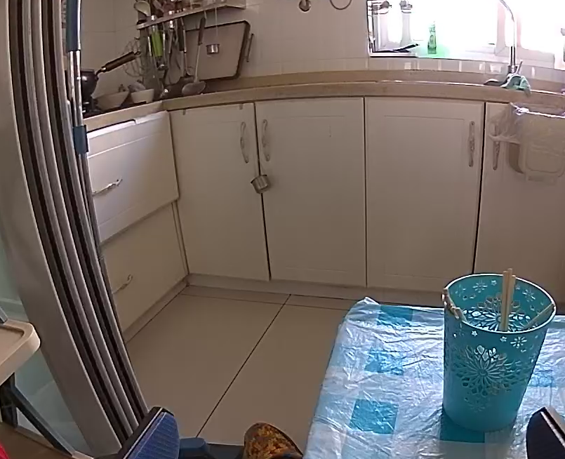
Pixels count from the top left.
For this image, determine the depth of the point at (335, 265). (Unit: centimetres) Answer in JSON.
Answer:
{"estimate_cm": 153}
For this image, determine the depth of the point at (25, 34). (Unit: centimetres) Answer in JSON.
Answer:
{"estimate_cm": 31}
whats closer to the camera the point at (528, 137) or the point at (391, 106)
Answer in JSON.
Answer:
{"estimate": "point at (528, 137)"}
Give me the depth of the point at (138, 262). (Unit: centimetres) Answer in JSON.
Answer:
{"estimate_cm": 147}
how far away is the point at (138, 262) from the point at (391, 106)
(Unit: centimetres) Answer in JSON.
Answer:
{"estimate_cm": 99}
The point at (335, 265) is how far from the point at (528, 137) (centimetres)? Answer in JSON.
Answer:
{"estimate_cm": 80}
Let me know the depth of the point at (201, 41). (Unit: centimetres) Answer in JSON.
Answer:
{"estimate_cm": 184}
